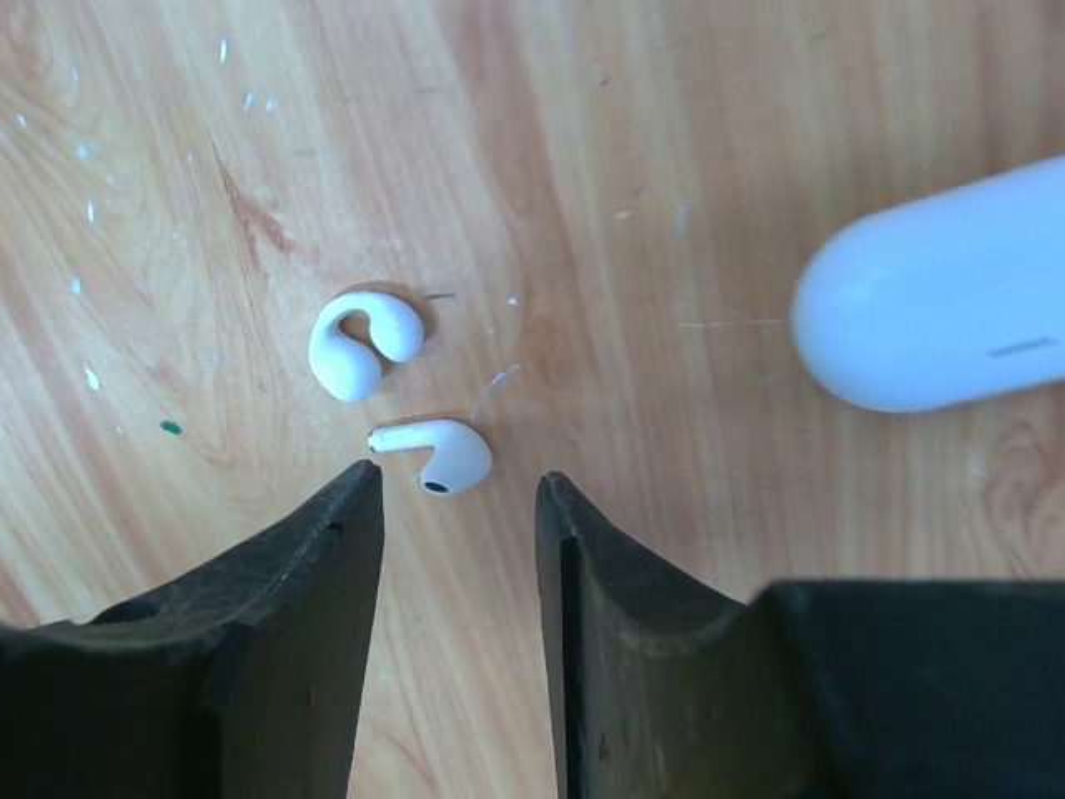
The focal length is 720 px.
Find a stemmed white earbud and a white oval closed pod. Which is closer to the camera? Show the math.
Stemmed white earbud: at (445, 453), depth ≈ 17.6 cm
White oval closed pod: at (1010, 275), depth ≈ 12.0 cm
Depths: 12.0 < 17.6
Closer: white oval closed pod
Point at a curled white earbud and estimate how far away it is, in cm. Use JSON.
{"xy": [361, 343], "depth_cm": 17.3}
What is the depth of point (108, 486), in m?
0.211
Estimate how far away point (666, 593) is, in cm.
8.1
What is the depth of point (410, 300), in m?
0.169
